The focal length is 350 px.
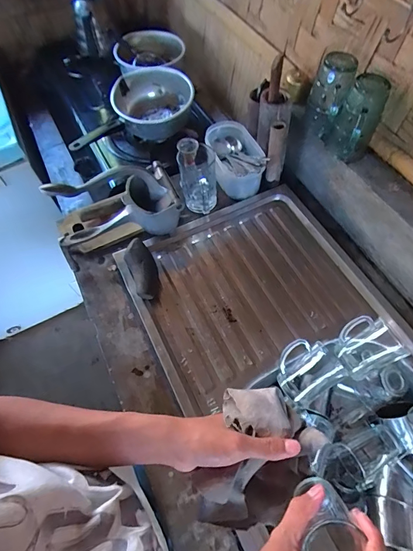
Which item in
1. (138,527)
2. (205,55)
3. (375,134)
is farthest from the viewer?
(205,55)

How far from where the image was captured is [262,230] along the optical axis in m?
0.736

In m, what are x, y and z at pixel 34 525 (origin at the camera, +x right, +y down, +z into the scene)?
(-0.132, 0.192, 0.271)

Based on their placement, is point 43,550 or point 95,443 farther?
point 95,443

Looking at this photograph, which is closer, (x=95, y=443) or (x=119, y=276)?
(x=95, y=443)

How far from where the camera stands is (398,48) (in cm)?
56.8

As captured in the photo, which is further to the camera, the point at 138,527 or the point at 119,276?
the point at 119,276

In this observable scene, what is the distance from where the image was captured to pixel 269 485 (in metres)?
0.394

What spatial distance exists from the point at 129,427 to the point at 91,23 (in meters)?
1.143

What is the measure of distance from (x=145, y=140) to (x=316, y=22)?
1.492ft

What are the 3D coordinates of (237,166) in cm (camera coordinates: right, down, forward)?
(6.4, -22.7, 73.3)

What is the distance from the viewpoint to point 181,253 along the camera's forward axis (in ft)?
2.321

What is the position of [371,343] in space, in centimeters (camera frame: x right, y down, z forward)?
(27.8, 11.3, 59.1)

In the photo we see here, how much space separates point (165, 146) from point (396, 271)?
60.2 centimetres

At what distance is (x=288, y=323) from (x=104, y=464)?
0.365 m

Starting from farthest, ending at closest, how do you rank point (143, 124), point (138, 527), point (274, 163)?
point (143, 124), point (274, 163), point (138, 527)

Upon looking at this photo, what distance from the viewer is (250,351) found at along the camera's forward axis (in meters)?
0.593

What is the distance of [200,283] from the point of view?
0.666 metres

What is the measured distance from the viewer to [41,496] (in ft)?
0.941

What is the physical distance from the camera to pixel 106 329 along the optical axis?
24.61 inches

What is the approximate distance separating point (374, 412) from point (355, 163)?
17.66 inches

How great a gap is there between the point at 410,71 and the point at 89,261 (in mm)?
659

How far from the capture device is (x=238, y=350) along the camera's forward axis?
23.56 inches
